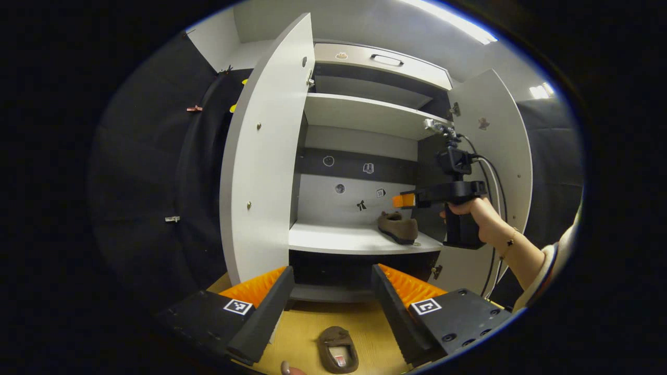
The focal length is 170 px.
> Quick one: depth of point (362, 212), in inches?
26.6 inches.
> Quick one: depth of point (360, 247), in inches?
16.4 inches.
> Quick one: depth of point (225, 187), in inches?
5.1 inches.
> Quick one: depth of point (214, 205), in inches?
29.5 inches.
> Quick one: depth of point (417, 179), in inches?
25.7 inches.
